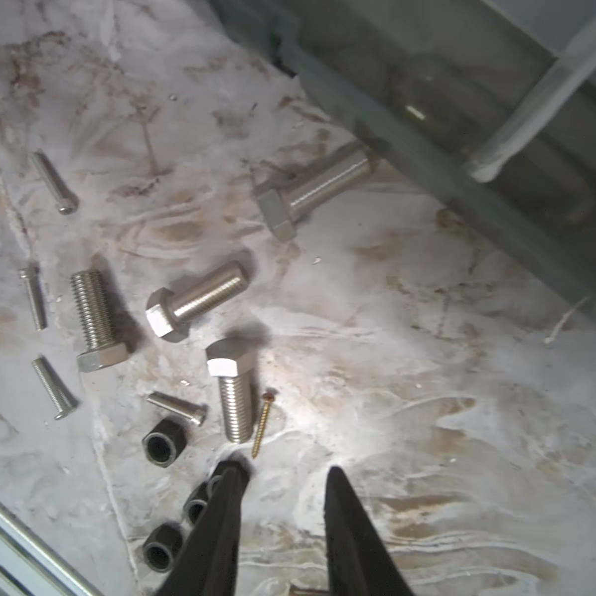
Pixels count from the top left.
> If the silver bolt seen at 173,309 drifted to the left in the image, would it gain clearance from the thin screw seen at 268,396?
Yes
> If the thin screw seen at 268,396 drifted to the left in the image, would it gain clearance from the silver bolt seen at 173,309?
No
